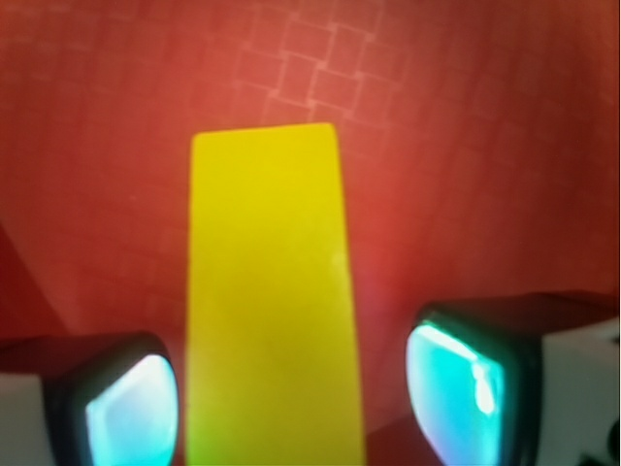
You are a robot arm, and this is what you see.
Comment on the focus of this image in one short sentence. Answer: The image is somewhat soft and blurry.
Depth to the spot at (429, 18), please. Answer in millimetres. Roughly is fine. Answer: around 72 mm
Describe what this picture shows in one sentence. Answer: A flat yellow rectangular object lies on a red surface with a faint woven-looking pattern, between two dark gripper fingers with glowing cyan tips.
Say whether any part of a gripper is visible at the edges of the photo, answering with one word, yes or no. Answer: Yes
